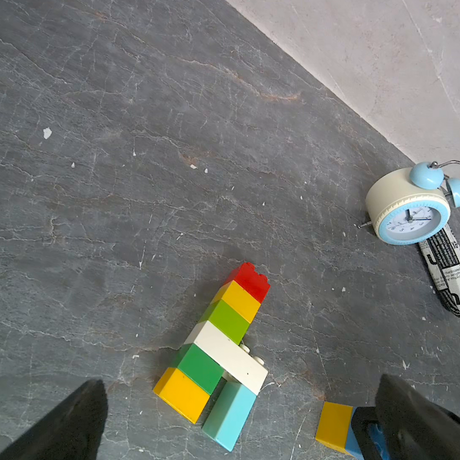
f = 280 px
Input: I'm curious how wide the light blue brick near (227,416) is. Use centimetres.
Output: 2.7 centimetres
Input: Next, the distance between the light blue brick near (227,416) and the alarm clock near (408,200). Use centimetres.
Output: 27.9 centimetres
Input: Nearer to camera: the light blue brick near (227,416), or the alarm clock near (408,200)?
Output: the light blue brick
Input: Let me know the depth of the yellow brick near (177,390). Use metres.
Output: 0.197 metres
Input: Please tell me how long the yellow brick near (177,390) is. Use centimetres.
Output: 3.6 centimetres
